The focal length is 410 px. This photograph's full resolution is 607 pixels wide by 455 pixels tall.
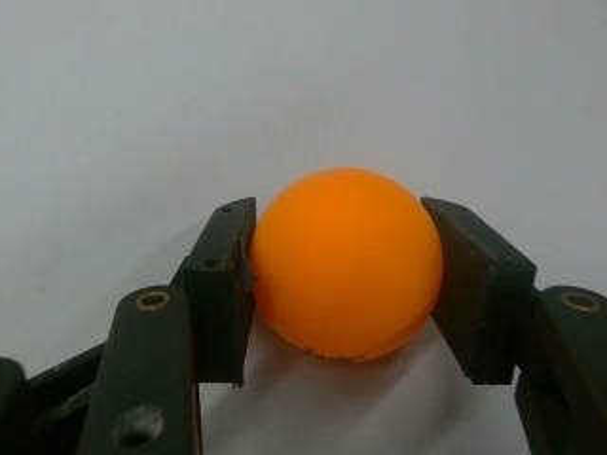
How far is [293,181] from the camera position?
0.13 m

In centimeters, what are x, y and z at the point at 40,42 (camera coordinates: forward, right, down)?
(16.2, -10.5, -7.4)

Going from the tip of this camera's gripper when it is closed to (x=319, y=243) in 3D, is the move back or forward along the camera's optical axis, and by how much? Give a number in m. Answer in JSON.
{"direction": "back", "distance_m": 0.033}

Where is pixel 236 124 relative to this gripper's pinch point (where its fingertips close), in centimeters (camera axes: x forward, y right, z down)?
(2.6, -3.0, -3.7)

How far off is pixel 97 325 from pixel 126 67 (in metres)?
0.10

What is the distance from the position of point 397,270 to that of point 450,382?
3.6cm

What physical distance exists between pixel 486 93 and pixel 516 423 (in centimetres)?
10.4

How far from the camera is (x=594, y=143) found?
0.13 metres

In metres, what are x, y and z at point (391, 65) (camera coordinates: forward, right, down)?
(0.150, 0.032, -0.059)

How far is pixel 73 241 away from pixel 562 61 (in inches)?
6.89

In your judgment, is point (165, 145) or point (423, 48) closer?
point (165, 145)

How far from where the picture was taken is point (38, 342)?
0.10m

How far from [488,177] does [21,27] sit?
19.0 centimetres

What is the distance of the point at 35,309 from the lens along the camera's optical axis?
0.350ft

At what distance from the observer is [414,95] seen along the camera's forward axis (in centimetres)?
14.2

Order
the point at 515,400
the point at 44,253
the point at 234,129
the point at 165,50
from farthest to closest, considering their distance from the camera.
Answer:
the point at 165,50 > the point at 234,129 > the point at 44,253 > the point at 515,400

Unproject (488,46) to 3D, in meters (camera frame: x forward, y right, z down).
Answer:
(0.154, 0.069, -0.068)

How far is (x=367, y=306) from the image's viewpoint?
7.8 centimetres

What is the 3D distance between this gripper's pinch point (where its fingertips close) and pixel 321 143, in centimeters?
3.6

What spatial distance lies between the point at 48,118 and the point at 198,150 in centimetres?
5.7

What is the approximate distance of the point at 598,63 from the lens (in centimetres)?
14.8

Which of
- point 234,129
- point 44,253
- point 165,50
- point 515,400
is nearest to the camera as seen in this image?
point 515,400

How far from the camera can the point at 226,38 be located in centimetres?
15.9

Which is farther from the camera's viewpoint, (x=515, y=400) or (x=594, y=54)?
(x=594, y=54)

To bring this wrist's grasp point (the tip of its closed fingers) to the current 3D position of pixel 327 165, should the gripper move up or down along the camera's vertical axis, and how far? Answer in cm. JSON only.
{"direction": "up", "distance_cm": 2.1}

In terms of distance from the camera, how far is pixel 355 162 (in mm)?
129
